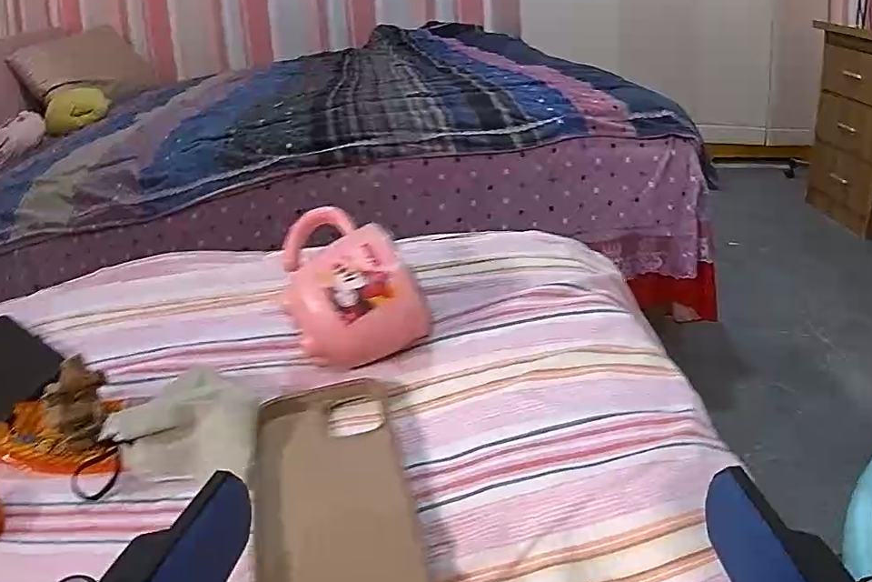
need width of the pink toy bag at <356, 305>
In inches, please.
Around 2.8 inches.
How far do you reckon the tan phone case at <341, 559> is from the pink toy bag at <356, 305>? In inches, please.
Around 5.5 inches.
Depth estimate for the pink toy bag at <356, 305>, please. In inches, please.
Around 12.0 inches.
